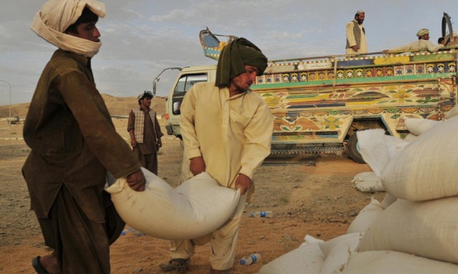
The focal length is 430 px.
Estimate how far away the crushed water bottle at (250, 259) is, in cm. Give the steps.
Endpoints: (239, 263), (260, 255)
Actual span ~ 16.5 cm
Span in pixels = sqrt((260 - 239)**2 + (263 - 255)**2) = 22 px
Depth = focal length * actual span / span in pixels = 430 * 16.5 / 22 = 322.5 cm
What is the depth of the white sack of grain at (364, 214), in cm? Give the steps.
Endpoints: (376, 199), (347, 233)
Actual span ~ 30.0 cm
Span in pixels = sqrt((376 - 347)**2 + (233 - 199)**2) = 45 px
Depth = focal length * actual span / span in pixels = 430 * 30.0 / 45 = 286.7 cm
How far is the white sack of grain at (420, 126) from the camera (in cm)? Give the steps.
Endpoints: (404, 119), (440, 121)
Actual span ~ 26.6 cm
Span in pixels = sqrt((440 - 404)**2 + (121 - 119)**2) = 36 px
Depth = focal length * actual span / span in pixels = 430 * 26.6 / 36 = 317.7 cm
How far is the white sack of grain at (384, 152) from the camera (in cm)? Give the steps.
Endpoints: (358, 131), (392, 159)
Actual span ~ 23.7 cm
Span in pixels = sqrt((392 - 358)**2 + (159 - 131)**2) = 44 px
Depth = focal length * actual span / span in pixels = 430 * 23.7 / 44 = 231.6 cm
